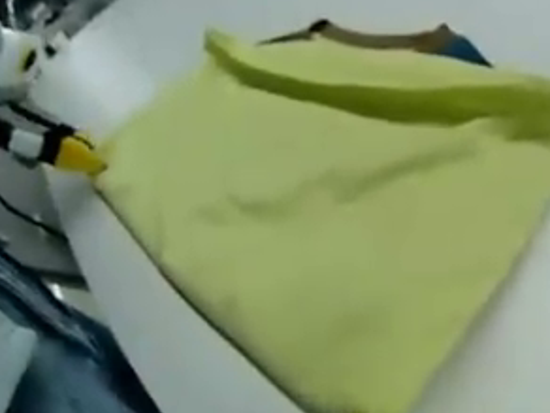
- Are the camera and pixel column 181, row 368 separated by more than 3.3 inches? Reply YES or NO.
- YES.
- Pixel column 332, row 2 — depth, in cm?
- About 37.9 centimetres.
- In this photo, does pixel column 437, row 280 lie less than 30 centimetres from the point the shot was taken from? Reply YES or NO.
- YES.
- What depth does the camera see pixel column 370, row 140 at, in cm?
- About 21.2 centimetres.
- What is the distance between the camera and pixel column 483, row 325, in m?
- About 0.128 metres.
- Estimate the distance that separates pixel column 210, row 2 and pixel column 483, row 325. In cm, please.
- About 65.6 centimetres.
